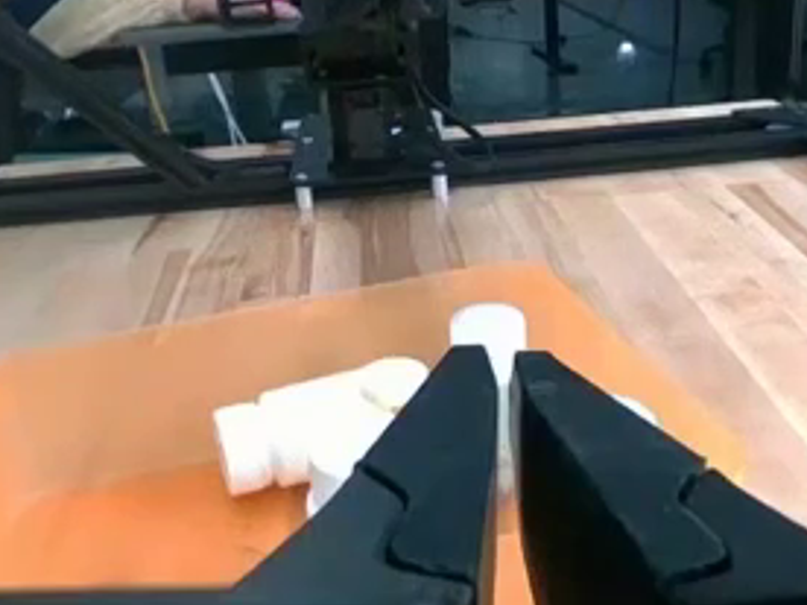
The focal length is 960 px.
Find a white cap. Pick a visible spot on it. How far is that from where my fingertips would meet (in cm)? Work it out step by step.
Where the fingertips would meet: pixel (517, 386), depth: about 10.9 cm
White cap: pixel (241, 422), depth: about 38.5 cm
Ahead = object depth - fingertip depth = 38.5 - 10.9 = 27.6 cm
Right of the fingertips: about -8.5 cm
Down from the fingertips: about 6.2 cm
Total distance = sqrt(ahead^2 + right^2 + down^2) = sqrt(27.6^2 + (-8.5)^2 + 6.2^2) = 29.5 cm
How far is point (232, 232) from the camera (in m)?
0.702
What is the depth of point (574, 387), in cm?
9.4
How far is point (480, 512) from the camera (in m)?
0.068
